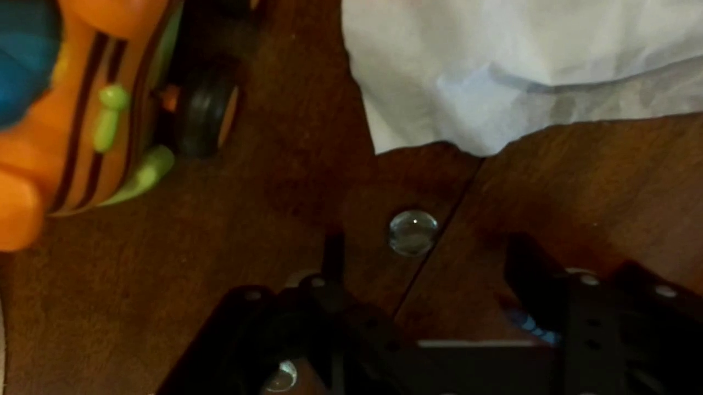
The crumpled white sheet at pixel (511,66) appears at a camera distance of 0.13 m.
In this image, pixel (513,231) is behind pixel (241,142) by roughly 0.03 m.
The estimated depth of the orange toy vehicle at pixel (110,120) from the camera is 0.09 m.
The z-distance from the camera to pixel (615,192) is 0.17 m.
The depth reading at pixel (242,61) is 0.13 m.
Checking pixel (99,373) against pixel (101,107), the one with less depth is pixel (101,107).
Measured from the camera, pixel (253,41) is 0.13 m away.
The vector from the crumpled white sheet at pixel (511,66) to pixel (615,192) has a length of 0.08 m.
